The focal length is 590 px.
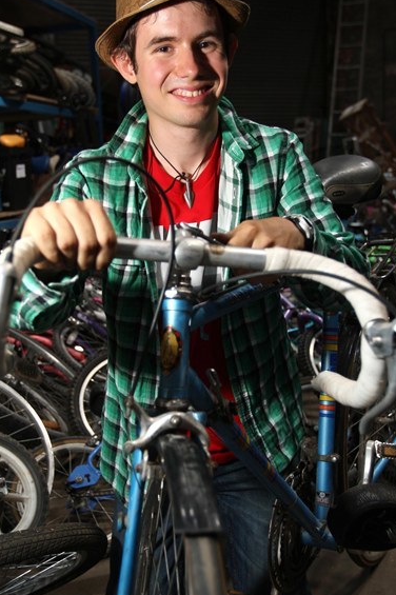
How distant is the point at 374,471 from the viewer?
1.87m

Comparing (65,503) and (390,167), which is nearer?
(65,503)

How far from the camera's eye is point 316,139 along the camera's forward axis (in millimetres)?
9410

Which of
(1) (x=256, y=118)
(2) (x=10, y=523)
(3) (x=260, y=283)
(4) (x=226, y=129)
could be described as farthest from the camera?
(1) (x=256, y=118)

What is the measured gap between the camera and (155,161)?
4.53ft

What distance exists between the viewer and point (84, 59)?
7.26m

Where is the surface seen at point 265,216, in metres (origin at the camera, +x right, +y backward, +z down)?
(0.16, -1.38, -0.19)

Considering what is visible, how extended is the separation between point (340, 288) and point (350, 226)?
2.79m

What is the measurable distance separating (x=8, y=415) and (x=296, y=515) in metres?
1.47

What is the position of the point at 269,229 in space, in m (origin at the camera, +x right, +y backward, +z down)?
(0.12, -0.98, -0.11)

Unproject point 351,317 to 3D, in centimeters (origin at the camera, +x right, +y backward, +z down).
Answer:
(46, -181, 6)

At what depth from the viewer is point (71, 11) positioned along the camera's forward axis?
464cm

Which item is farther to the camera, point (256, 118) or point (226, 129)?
point (256, 118)

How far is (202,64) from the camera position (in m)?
1.23

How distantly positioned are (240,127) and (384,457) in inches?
41.6

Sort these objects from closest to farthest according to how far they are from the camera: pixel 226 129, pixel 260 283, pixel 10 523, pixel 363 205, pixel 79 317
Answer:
pixel 260 283 < pixel 226 129 < pixel 10 523 < pixel 79 317 < pixel 363 205

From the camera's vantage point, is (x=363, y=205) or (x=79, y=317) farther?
(x=363, y=205)

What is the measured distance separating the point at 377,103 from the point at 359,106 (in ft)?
9.90

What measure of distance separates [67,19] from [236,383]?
446 cm

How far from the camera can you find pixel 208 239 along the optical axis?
0.91 metres

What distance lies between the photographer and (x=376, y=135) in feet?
24.1

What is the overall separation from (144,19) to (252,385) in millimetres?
843

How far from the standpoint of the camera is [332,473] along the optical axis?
5.55ft
